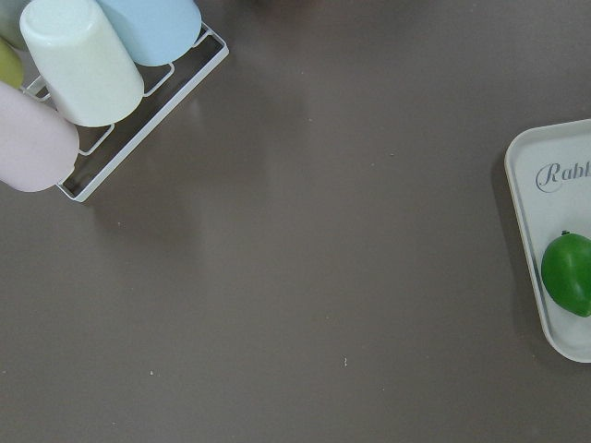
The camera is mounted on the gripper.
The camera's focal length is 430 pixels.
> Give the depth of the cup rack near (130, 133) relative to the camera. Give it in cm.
It's roughly 45.1 cm from the lens.
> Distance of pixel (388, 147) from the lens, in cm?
About 43.3 cm from the camera.
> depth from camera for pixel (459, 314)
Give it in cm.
The camera is 40.4 cm from pixel (459, 314).
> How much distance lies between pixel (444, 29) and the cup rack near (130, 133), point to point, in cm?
The distance is about 34.6 cm.
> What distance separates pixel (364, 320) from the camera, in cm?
The depth is 40.9 cm.
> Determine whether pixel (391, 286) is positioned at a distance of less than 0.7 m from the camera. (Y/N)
Y
